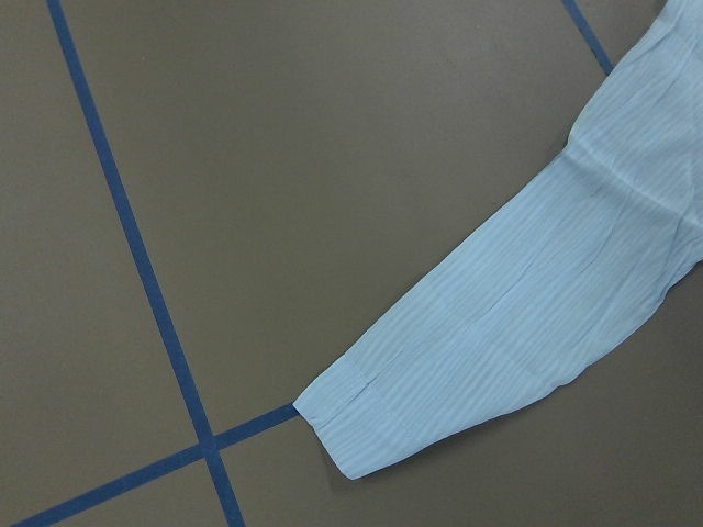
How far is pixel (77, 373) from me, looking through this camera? 34.3 cm
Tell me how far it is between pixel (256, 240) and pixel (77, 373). 14.9 cm
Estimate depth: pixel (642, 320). 36.9 cm
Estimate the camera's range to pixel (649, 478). 34.6 cm
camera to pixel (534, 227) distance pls 38.1 cm
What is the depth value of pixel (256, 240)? 37.1 cm
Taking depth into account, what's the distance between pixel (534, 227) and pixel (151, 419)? 30.3 cm
